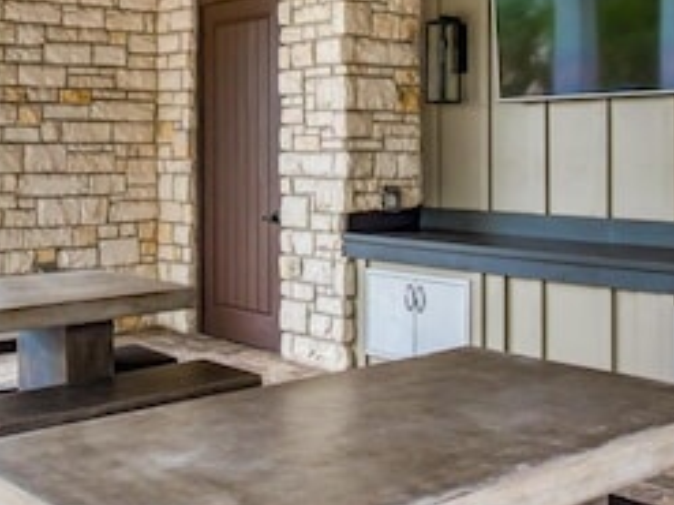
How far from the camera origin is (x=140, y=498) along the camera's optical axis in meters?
1.78

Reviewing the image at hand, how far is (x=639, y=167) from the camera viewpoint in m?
5.23

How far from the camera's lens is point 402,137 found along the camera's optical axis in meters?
6.01

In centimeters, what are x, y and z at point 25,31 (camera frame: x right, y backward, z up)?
(-196, -610, 139)

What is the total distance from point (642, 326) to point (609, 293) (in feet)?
0.68

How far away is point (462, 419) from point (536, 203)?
3.37 meters

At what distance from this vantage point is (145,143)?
22.6 ft

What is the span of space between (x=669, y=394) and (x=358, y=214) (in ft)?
10.5

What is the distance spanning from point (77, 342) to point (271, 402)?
5.41ft

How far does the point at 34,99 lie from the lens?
6.18m

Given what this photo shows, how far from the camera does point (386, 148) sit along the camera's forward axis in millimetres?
5908

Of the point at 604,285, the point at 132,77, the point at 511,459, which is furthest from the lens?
the point at 132,77

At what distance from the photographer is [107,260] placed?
6.71 meters

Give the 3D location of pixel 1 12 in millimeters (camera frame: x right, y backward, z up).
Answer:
(-2080, -5976, 1490)

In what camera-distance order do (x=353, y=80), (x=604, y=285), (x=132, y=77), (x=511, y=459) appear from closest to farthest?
1. (x=511, y=459)
2. (x=604, y=285)
3. (x=353, y=80)
4. (x=132, y=77)

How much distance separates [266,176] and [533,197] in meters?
1.63

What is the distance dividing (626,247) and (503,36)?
127cm

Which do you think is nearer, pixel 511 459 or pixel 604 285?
pixel 511 459

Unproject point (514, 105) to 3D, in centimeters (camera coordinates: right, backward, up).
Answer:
(93, -568, 81)

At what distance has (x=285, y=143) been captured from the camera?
6089mm

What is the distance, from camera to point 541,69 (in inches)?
215

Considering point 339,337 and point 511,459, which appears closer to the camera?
point 511,459
